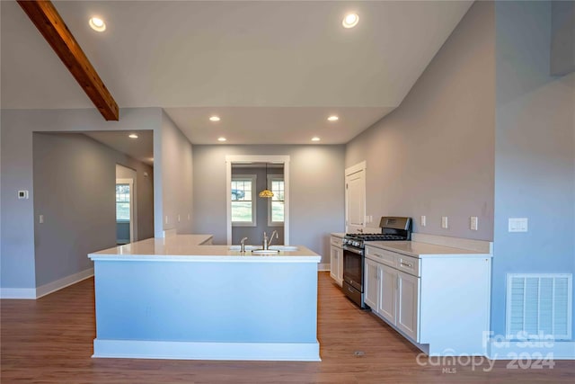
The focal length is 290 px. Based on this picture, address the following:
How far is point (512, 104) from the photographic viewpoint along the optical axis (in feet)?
8.05

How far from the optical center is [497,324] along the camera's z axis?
247 cm

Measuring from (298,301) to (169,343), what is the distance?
3.86 ft

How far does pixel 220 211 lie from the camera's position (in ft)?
19.3

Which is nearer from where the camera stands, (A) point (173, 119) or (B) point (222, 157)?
(A) point (173, 119)

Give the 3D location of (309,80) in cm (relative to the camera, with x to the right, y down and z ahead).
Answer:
(27, -136, 352)

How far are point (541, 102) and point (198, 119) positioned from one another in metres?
3.94

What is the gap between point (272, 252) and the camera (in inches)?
106

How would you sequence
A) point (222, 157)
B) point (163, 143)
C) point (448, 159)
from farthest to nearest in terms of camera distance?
point (222, 157)
point (163, 143)
point (448, 159)

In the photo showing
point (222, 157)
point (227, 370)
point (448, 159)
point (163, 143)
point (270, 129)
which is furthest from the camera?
point (222, 157)

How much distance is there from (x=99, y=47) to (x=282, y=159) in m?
3.55

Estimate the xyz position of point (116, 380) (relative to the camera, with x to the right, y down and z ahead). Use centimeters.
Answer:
(-129, 142, 217)

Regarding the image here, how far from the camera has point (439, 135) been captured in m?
3.08

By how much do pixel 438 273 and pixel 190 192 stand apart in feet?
14.8

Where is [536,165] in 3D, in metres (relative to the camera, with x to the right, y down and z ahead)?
(2.14, -0.22, 2.47)

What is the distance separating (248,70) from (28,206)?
3.65m

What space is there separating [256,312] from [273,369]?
45 centimetres

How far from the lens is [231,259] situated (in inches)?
97.7

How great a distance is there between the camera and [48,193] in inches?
170

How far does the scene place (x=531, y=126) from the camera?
247cm

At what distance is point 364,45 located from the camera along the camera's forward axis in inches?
122

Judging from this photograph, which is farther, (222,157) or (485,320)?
(222,157)

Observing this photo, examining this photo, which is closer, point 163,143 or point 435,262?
point 435,262
